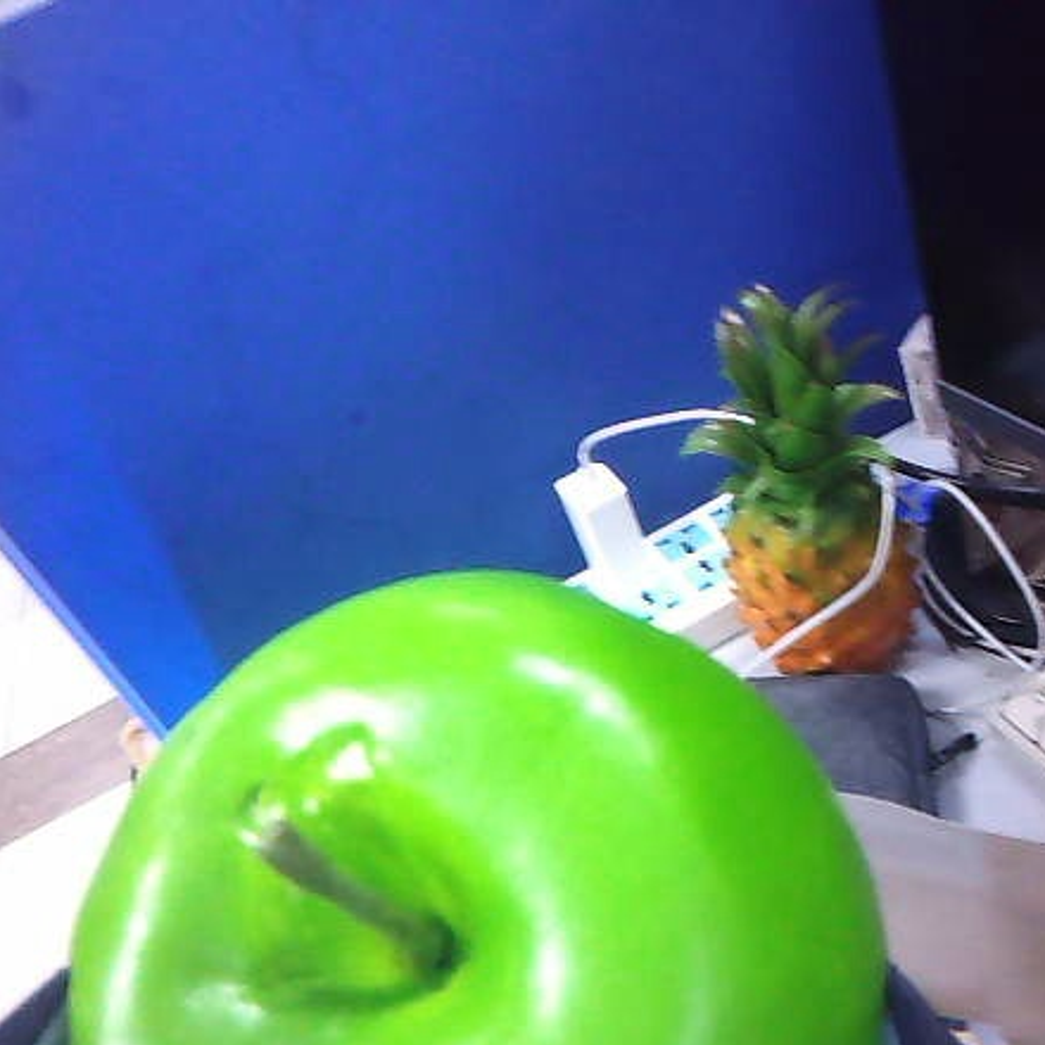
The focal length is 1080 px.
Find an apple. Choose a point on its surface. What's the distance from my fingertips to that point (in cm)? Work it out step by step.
Where the fingertips would meet: at (478, 987), depth ≈ 9.6 cm
Apple: at (483, 879), depth ≈ 8.3 cm
Forward = object depth − fingertip depth = 8.3 − 9.6 = -1.3 cm
Right of the fingertips ≈ 0.2 cm
Down from the fingertips ≈ -1.3 cm
Total distance = √(forward² + right² + down²) = √((-1.3)² + 0.2² + (-1.3)²) = 1.8 cm
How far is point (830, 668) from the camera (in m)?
0.593
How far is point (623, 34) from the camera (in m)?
0.590
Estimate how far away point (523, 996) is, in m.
0.079
